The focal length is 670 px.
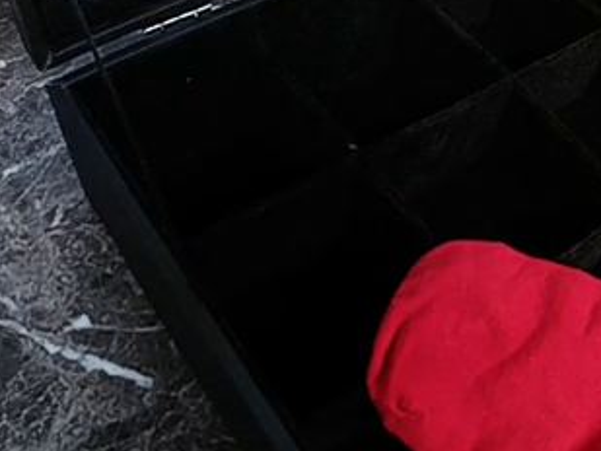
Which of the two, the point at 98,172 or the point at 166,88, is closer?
the point at 98,172

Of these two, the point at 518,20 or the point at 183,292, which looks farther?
the point at 518,20

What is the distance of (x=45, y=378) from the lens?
9.95 inches

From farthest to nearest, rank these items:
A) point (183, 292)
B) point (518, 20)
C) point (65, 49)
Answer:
point (518, 20)
point (65, 49)
point (183, 292)

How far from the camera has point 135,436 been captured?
0.243 meters

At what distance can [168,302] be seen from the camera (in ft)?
0.790

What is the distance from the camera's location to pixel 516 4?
0.336m

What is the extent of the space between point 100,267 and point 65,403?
63 mm

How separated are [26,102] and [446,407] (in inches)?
10.30

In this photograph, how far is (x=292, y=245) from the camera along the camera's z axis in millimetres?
252

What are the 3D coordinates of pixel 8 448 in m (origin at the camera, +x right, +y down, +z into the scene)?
(-0.114, 0.088, 0.236)

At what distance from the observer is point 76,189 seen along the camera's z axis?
302 millimetres

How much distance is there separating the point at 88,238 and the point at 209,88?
0.086 meters

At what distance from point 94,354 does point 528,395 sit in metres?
0.168

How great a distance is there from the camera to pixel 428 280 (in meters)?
0.215

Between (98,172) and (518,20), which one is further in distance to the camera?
(518,20)

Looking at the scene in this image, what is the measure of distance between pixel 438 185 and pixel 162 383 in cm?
13.7

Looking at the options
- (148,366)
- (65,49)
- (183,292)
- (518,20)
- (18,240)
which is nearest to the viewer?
(183,292)

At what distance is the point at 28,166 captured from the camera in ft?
1.012

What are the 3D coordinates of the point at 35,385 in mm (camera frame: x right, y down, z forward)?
(-107, 65, 250)

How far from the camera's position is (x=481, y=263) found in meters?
0.220

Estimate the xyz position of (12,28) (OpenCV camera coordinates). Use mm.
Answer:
(-169, -121, 363)

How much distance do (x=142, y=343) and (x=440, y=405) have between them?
4.94 inches
